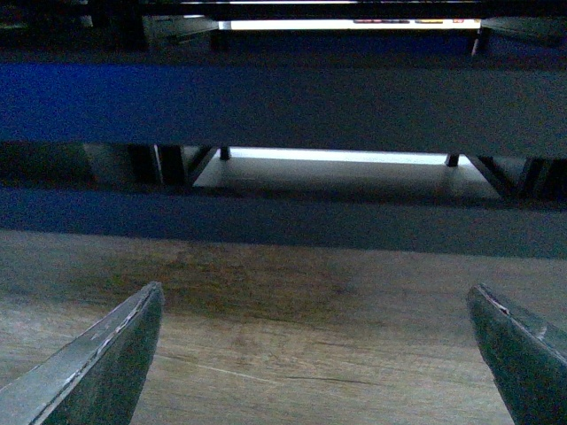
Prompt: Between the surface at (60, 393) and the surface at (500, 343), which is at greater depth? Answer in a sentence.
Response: Given the surface at (60, 393) and the surface at (500, 343), the farther one from the lens is the surface at (500, 343).

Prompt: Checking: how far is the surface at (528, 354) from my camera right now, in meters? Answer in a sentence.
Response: From the viewpoint of this photo, the surface at (528, 354) is 0.078 metres away.

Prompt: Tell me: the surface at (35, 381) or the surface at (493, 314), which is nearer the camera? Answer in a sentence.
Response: Comparing the surface at (35, 381) with the surface at (493, 314), the nearer to the camera is the surface at (35, 381).

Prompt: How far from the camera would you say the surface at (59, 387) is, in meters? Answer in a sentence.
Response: The surface at (59, 387) appears at a camera distance of 0.062 metres.

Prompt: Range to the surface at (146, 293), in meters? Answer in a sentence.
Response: The camera sees the surface at (146, 293) at a depth of 0.090 metres.

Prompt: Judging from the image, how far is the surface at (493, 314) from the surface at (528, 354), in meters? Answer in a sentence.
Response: The distance separating the surface at (493, 314) and the surface at (528, 354) is roughly 0.012 metres.

